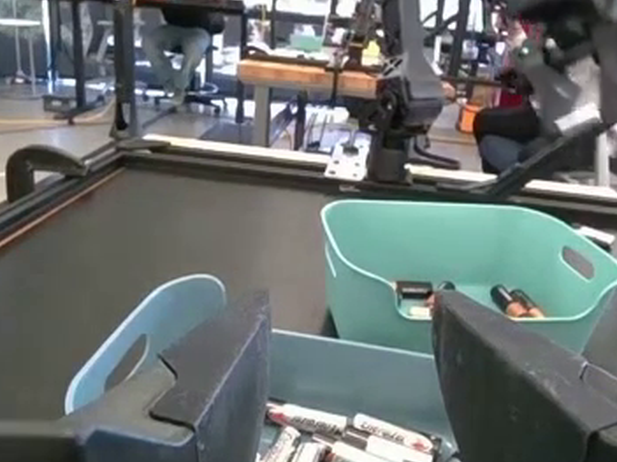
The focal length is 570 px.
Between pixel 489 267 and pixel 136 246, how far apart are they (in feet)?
1.172

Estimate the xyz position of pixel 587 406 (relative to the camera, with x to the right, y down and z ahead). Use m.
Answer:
(0.031, 0.020, 0.064)

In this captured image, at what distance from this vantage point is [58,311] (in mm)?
464

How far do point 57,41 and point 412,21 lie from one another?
152.67 inches

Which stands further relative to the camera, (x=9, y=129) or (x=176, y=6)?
(x=9, y=129)

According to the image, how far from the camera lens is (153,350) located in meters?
0.320

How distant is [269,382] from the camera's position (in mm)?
358

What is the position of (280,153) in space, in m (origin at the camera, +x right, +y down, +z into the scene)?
(-0.047, -0.127, 0.936)

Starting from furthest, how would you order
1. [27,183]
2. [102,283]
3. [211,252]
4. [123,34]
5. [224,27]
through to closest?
[224,27] → [123,34] → [27,183] → [211,252] → [102,283]

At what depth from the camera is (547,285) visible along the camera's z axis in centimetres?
51.1

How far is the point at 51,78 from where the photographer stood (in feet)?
13.171

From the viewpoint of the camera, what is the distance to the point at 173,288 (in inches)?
12.90

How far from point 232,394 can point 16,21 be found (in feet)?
14.835

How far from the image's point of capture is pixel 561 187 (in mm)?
882

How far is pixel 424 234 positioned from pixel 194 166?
0.455 meters

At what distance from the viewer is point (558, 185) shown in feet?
2.907

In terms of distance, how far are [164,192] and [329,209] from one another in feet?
1.106

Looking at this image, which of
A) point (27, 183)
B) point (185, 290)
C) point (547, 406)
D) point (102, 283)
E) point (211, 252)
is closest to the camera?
point (547, 406)

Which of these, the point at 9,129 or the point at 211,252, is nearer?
the point at 211,252

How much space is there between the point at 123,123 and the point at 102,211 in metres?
2.620

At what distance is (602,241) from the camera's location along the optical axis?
2.354 feet

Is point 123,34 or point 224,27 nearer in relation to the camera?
point 123,34

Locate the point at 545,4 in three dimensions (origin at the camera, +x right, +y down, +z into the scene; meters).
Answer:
(0.196, -0.188, 0.468)
